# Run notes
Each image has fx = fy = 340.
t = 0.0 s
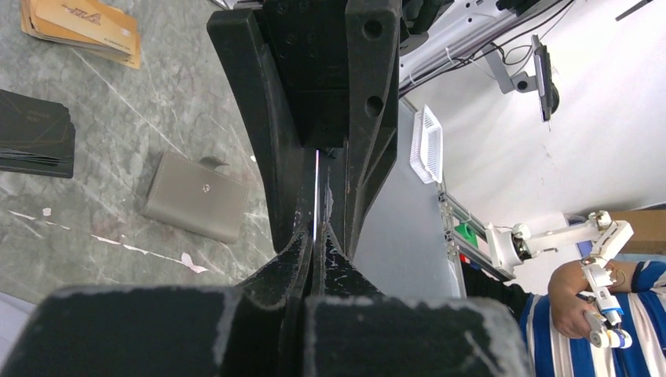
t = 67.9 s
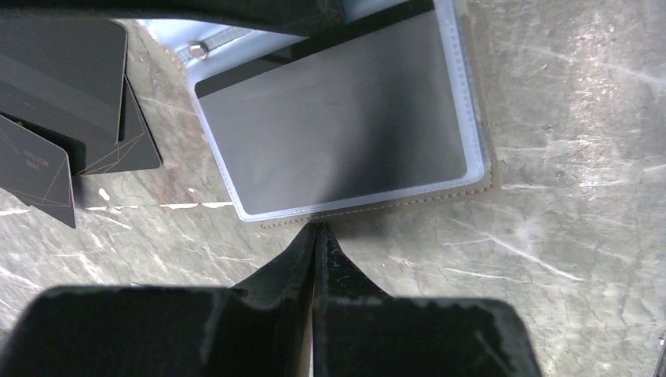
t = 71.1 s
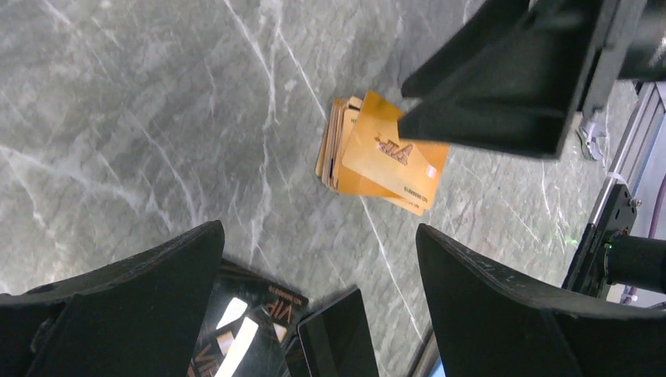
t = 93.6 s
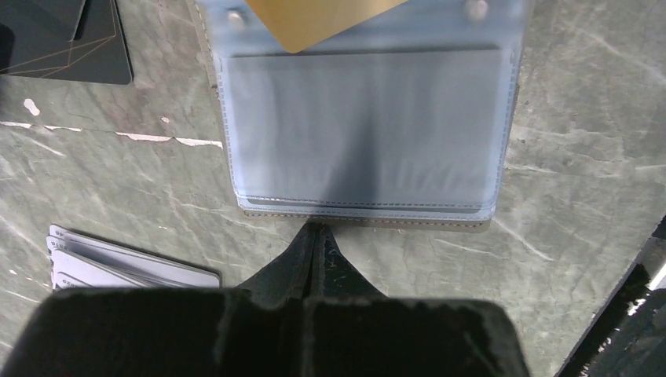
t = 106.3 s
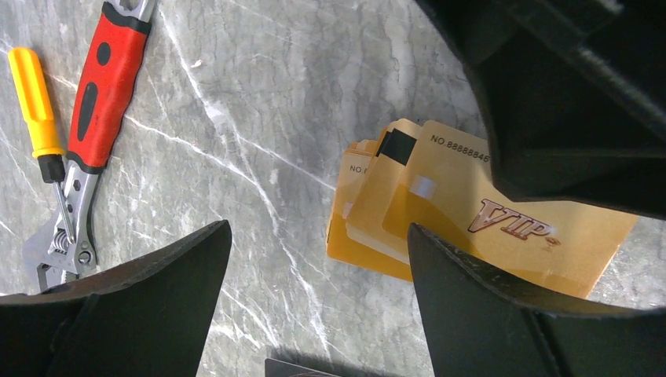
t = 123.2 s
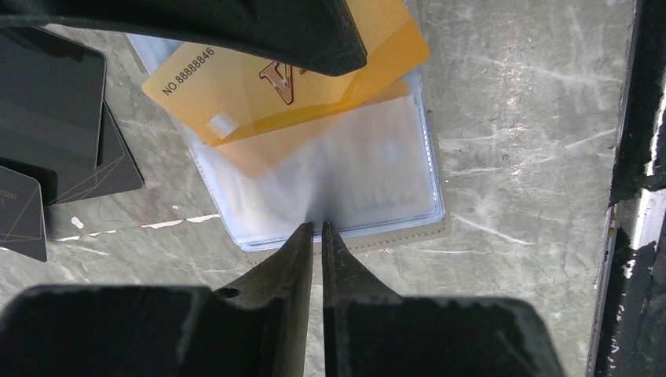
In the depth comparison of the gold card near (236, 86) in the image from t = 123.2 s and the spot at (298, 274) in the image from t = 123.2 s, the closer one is the spot at (298, 274) in the image from t = 123.2 s.
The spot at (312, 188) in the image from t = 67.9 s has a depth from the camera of 12.6 cm.
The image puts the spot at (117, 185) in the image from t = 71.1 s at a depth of 16.7 cm.
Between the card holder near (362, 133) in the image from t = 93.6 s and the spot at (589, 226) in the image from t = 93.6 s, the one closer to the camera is the card holder near (362, 133) in the image from t = 93.6 s.
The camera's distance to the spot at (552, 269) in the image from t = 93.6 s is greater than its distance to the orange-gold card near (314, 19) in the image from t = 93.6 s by 5.1 cm.
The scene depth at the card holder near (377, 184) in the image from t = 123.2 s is 14.5 cm.
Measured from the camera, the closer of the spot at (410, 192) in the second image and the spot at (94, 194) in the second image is the spot at (410, 192) in the second image.
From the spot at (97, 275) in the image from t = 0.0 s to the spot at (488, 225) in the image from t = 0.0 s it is 107.7 cm.
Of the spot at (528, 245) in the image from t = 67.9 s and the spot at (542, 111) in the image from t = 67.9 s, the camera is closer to the spot at (542, 111) in the image from t = 67.9 s.
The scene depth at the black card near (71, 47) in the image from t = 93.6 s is 12.2 cm.
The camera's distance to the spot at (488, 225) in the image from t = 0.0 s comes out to 110.0 cm.
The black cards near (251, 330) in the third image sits 19.7 cm from the camera.
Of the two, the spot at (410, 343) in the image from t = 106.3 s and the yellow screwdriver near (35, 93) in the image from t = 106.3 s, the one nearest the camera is the spot at (410, 343) in the image from t = 106.3 s.
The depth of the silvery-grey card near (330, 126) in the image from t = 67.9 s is 11.3 cm.
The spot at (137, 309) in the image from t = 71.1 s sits 8.5 cm from the camera.
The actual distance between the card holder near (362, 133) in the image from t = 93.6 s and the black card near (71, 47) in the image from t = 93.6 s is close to 11.0 cm.
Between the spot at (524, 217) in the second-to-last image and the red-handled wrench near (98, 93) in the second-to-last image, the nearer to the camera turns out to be the spot at (524, 217) in the second-to-last image.
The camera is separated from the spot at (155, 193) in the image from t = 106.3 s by 22.9 cm.
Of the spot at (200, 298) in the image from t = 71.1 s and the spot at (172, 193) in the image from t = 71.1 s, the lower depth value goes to the spot at (200, 298) in the image from t = 71.1 s.
